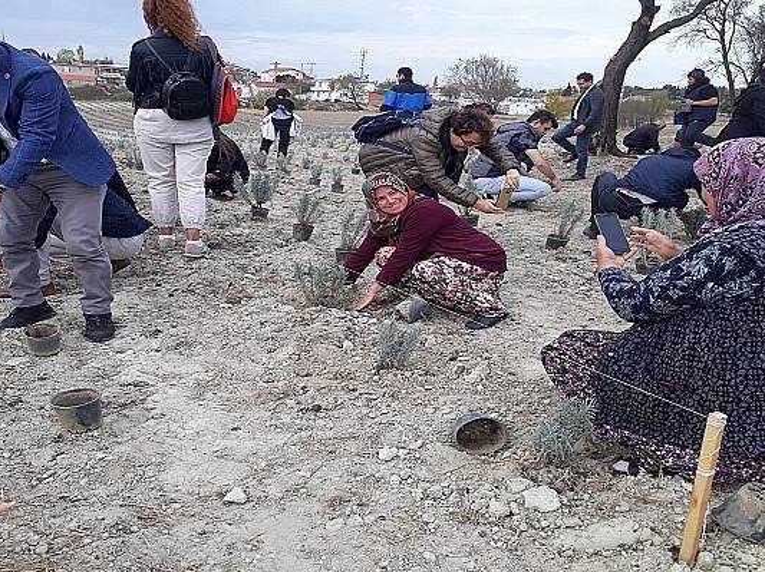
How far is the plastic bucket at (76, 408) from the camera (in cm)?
291.6
